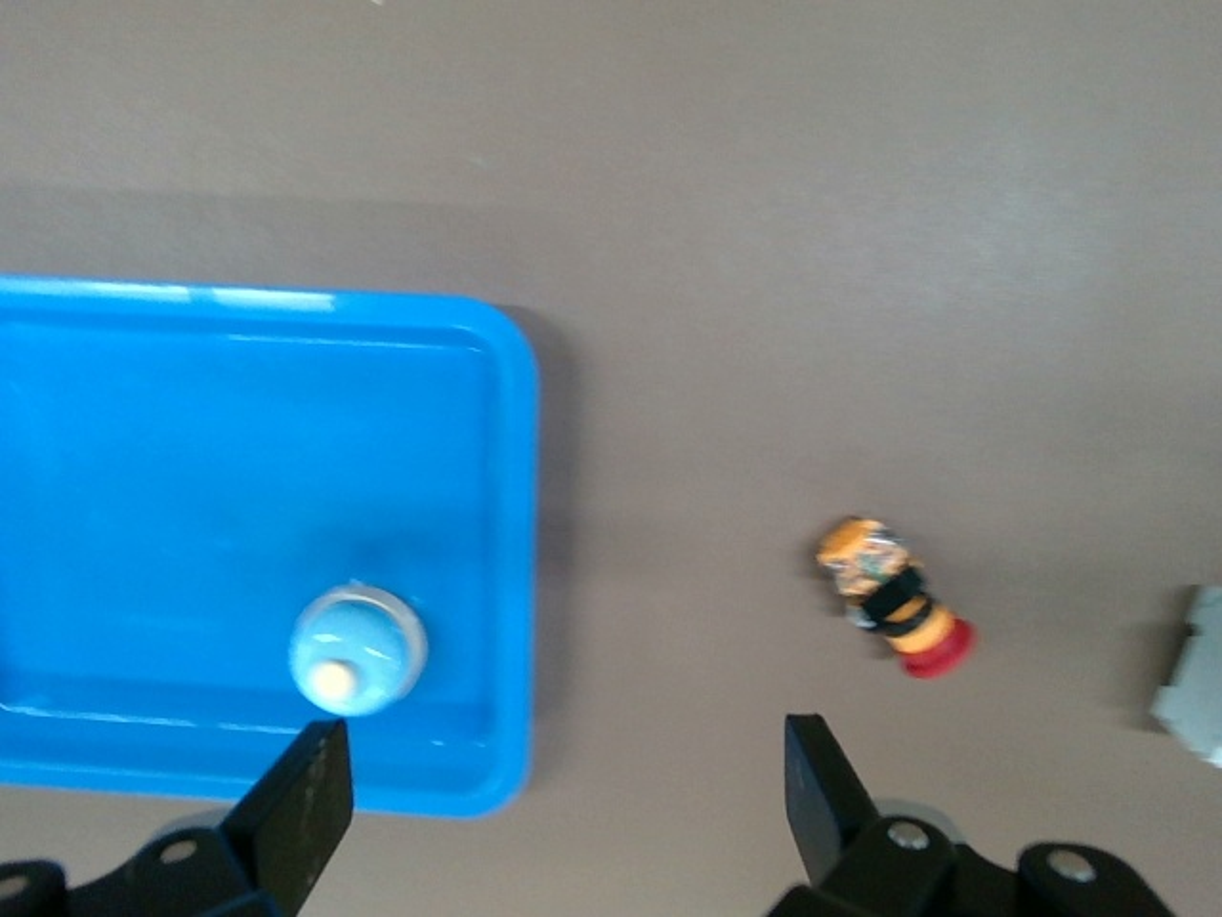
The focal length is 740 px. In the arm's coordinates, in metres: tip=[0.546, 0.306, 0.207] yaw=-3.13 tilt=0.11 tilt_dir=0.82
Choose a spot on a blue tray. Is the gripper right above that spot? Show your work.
Blue tray: pixel (222, 453)
Going straight down, the gripper lands at: (622, 499)
Gap right in the image ≈ -0.202 m
Gap up in the image ≈ 0.024 m
Image right, in the arm's axes = (cos(yaw), sin(yaw)) = (cos(-3.13), sin(-3.13)) = (-1.000, -0.012)
Image up, in the arm's axes = (-sin(yaw), cos(yaw)) = (0.012, -1.000)
Move = gap right × image right + gap up × image up = -0.202 × (-1.000, -0.012) + 0.024 × (0.012, -1.000) = (0.202, -0.022) m
Goal = tip + move = (0.546, 0.306) + (0.202, -0.022) = (0.748, 0.284) m
Distance to move = √(0.202² + (-0.022)²) = 0.203 m
Lined up (within 0.02 m)? 0.203 ≥ 0.02, so no
